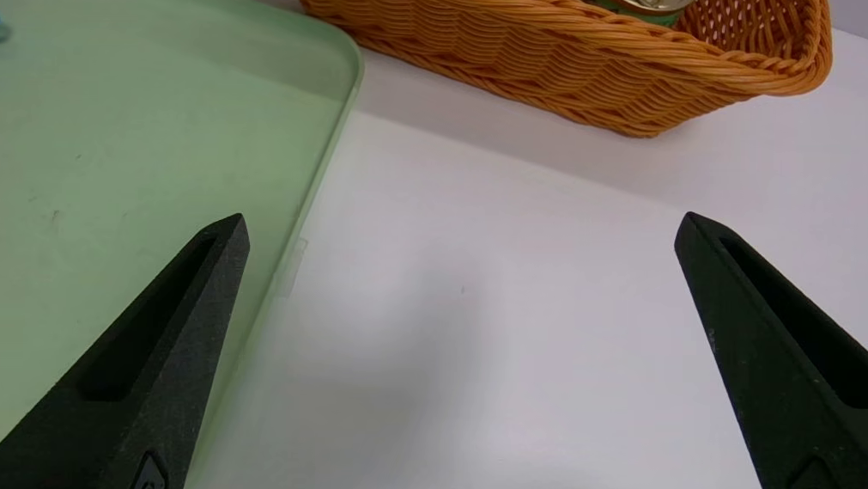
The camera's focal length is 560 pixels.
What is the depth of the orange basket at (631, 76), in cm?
28.0
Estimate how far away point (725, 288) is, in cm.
9.6
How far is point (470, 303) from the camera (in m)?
0.27
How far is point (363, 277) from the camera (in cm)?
26.4
